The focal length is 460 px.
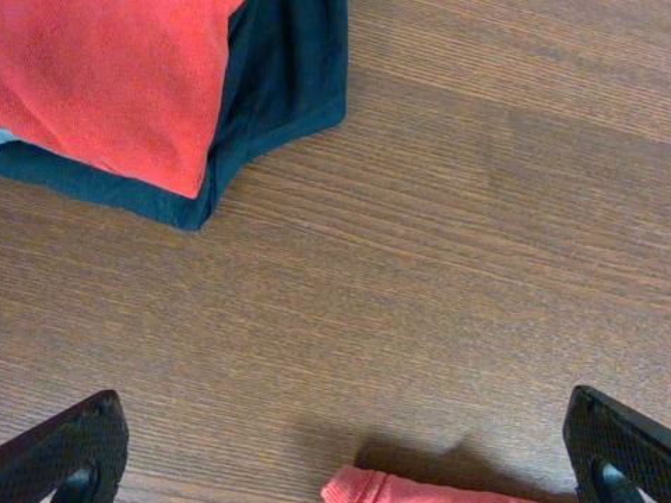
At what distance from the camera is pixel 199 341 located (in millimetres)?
250

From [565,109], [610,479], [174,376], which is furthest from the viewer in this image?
[565,109]

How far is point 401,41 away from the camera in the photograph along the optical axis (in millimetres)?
277

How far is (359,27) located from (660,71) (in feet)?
0.630

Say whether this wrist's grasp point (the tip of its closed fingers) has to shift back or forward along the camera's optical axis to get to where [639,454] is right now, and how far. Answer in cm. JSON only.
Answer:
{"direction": "back", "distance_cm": 2.5}

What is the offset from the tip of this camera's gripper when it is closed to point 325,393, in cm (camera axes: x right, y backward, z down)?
(-0.8, -15.2, 4.3)

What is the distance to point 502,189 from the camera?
265 mm

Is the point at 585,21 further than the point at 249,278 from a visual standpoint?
Yes

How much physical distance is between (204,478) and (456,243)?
18.7cm

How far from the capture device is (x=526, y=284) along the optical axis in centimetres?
25.8

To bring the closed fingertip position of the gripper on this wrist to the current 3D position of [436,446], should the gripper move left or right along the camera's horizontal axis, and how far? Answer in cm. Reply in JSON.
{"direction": "right", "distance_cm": 5.3}

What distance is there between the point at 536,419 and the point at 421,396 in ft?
0.216

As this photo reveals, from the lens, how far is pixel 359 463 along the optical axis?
0.797 feet

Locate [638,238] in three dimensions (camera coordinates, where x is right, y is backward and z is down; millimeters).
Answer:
(181, -263, -8)

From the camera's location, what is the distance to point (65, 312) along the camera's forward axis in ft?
0.821

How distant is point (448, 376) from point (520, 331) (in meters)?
0.049

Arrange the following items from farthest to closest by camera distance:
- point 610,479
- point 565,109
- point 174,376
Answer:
1. point 565,109
2. point 174,376
3. point 610,479

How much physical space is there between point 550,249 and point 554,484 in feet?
0.428

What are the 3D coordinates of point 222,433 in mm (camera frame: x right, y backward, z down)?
(-60, -243, 98)

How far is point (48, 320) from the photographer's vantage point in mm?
250

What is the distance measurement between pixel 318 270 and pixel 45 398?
16.0 centimetres

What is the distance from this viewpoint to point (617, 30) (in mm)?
281

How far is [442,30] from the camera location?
279mm

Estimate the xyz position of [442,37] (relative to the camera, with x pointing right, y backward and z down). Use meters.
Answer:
(0.066, -0.278, -0.133)

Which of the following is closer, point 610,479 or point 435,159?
point 610,479

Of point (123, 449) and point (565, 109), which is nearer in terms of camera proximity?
point (123, 449)

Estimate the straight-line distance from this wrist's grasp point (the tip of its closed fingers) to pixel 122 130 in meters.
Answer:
0.135
